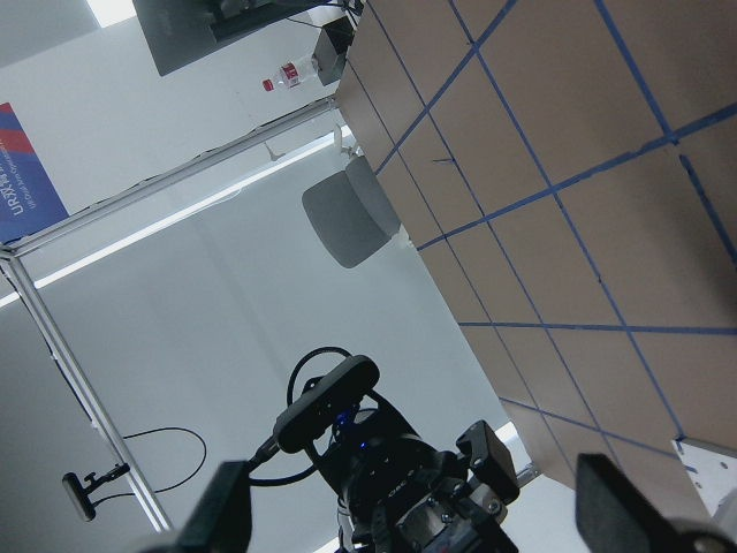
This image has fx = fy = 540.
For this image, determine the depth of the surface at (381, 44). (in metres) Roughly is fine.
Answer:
1.03
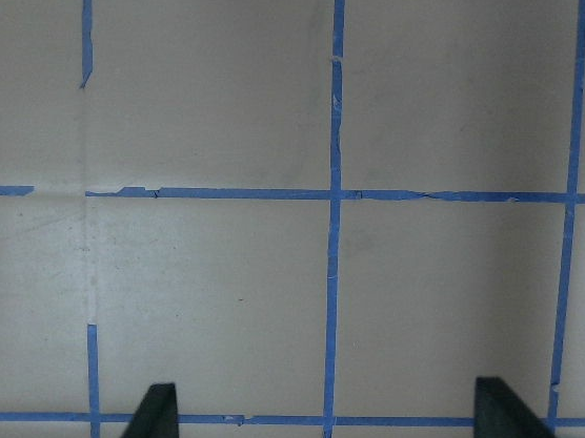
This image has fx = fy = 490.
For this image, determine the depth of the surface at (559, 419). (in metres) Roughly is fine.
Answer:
0.52
